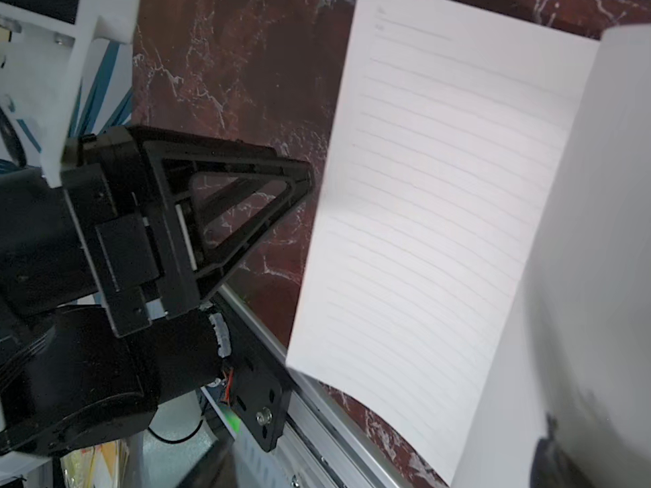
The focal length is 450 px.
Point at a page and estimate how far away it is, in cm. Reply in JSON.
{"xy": [460, 80], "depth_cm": 21.5}
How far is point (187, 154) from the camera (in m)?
0.186
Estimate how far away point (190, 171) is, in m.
0.188
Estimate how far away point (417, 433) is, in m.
0.259
